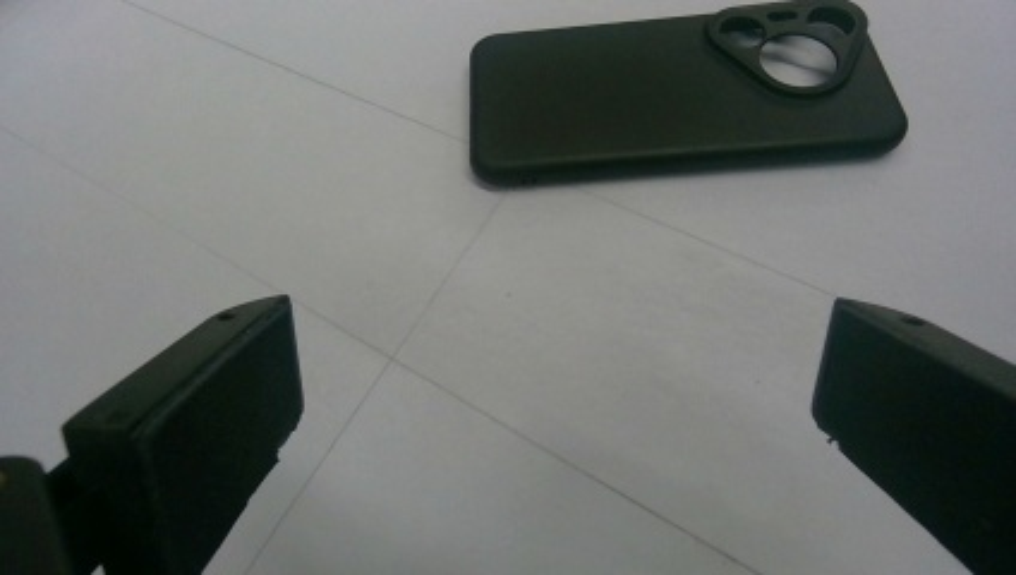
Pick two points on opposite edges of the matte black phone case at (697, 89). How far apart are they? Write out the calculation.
Actual size ~ 16.3 cm
Endpoints: (471, 108), (884, 74)
Size in pixels = sqrt((884 - 471)**2 + (108 - 74)**2) = 414 px
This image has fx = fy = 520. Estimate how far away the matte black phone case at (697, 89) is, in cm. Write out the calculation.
Distance = focal length * actual size / size in pixels = 520 * 16.3 / 414 = 20.5 cm
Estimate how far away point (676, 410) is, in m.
0.17
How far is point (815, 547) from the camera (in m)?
0.15
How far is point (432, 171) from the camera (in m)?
0.22
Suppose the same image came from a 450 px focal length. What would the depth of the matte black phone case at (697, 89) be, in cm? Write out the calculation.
Distance = focal length * actual size / size in pixels = 450 * 16.3 / 414 = 17.7 cm
